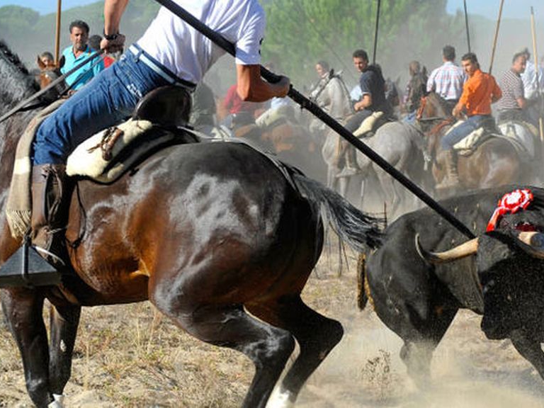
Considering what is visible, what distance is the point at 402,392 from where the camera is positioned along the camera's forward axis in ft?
22.4

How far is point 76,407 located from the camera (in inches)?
236

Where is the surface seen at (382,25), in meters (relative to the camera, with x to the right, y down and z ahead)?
(6.24, -10.08, 53.50)

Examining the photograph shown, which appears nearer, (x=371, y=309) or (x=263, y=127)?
(x=371, y=309)

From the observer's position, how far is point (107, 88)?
4995 mm

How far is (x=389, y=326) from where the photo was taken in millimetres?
6631

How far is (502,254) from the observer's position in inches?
228

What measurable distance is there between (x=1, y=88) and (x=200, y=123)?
10181 mm

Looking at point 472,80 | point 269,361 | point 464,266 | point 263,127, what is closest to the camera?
point 269,361

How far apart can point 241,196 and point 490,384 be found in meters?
3.30

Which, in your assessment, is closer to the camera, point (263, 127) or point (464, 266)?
point (464, 266)

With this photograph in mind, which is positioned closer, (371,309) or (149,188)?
(149,188)

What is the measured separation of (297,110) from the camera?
26929 mm

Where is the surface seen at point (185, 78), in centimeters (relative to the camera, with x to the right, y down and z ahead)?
(-45, -65, 498)

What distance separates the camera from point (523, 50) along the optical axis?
787 inches

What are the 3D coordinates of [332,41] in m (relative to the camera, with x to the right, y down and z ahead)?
(3.20, -8.58, 50.20)

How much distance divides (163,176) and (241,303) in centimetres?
73

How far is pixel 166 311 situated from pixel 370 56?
4824cm

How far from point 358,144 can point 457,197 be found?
1724mm

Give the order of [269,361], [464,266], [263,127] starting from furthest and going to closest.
[263,127], [464,266], [269,361]

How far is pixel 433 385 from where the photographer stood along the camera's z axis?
269 inches

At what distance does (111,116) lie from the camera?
5.02 metres

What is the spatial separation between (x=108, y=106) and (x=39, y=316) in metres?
1.19
